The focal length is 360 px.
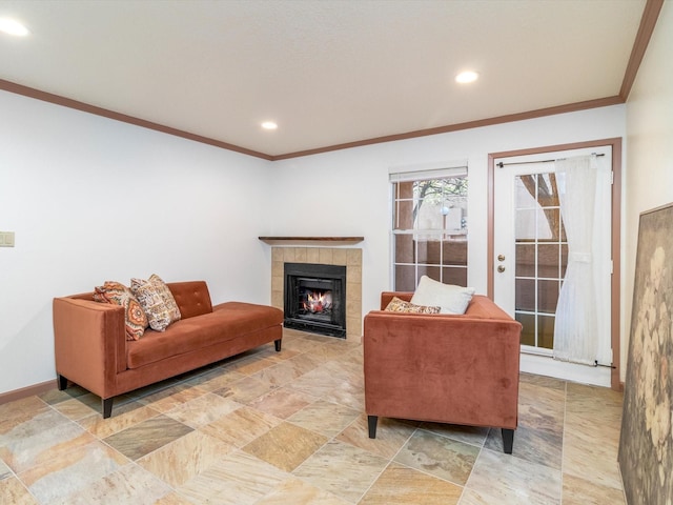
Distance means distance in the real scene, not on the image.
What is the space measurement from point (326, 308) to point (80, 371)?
2.78 meters

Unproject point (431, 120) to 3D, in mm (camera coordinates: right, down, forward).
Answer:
(934, -1295, 3561)

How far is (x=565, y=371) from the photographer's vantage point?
3.23m

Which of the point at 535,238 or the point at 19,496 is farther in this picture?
the point at 535,238

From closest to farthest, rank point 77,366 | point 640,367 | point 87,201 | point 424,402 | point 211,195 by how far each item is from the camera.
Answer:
point 640,367, point 424,402, point 77,366, point 87,201, point 211,195

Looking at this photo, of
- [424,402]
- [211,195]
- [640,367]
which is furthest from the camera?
[211,195]

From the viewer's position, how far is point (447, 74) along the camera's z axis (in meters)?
2.56

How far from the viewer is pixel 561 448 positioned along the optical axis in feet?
7.06

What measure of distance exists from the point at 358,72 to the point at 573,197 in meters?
2.12

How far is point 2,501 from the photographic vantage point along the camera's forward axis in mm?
1704

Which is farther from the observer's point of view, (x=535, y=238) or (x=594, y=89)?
(x=535, y=238)

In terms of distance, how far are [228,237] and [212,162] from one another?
0.92m

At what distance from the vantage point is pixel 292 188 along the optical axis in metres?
4.97

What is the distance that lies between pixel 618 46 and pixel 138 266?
4136 mm

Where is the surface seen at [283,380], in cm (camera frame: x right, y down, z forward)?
(-47, 112, 319)

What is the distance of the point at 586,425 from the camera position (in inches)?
95.0

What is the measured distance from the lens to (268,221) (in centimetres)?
516

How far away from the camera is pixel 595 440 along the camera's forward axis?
2230 mm

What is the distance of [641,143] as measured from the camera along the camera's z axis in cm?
233

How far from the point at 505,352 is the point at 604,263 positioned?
1.74m

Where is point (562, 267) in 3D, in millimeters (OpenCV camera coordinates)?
(2032, 137, 3270)

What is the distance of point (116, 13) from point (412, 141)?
2.91 metres

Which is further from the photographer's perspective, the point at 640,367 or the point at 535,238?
the point at 535,238
